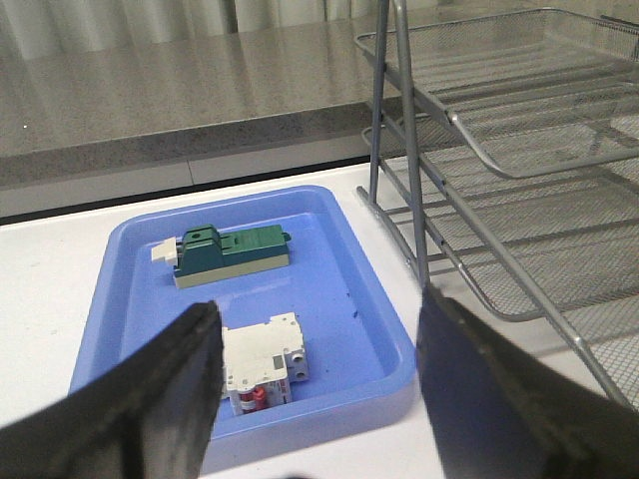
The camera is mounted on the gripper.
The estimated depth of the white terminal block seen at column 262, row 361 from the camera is 14.5 inches.
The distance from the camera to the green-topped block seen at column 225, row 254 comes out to 19.8 inches.
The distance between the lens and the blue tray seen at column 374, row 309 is 16.5 inches.
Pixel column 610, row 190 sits 21.7 inches from the camera.
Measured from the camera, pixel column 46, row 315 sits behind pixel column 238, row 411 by 5.4 inches.
